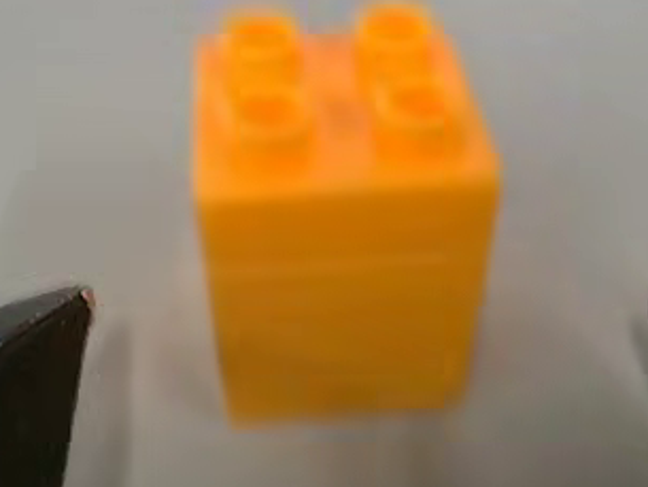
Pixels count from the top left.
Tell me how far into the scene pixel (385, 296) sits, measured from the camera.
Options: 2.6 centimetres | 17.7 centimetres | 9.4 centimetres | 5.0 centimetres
9.4 centimetres
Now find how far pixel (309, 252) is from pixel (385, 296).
1.1 centimetres
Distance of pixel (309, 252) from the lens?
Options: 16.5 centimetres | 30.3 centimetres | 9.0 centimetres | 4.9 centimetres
9.0 centimetres
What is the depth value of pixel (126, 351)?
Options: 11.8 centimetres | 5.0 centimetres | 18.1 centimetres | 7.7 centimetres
11.8 centimetres
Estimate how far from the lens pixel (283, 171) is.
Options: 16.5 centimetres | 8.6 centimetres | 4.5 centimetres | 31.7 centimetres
8.6 centimetres
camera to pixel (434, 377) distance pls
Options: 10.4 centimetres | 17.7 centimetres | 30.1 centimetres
10.4 centimetres
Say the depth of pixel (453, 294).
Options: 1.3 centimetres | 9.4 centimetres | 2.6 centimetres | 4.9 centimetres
9.4 centimetres
